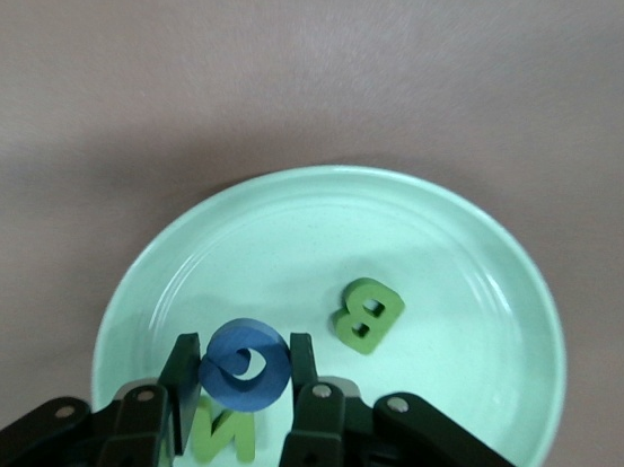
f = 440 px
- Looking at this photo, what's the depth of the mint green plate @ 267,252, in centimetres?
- 19.3 centimetres.
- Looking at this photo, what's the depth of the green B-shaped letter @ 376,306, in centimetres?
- 19.7 centimetres.
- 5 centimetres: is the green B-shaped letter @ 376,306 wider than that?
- No.
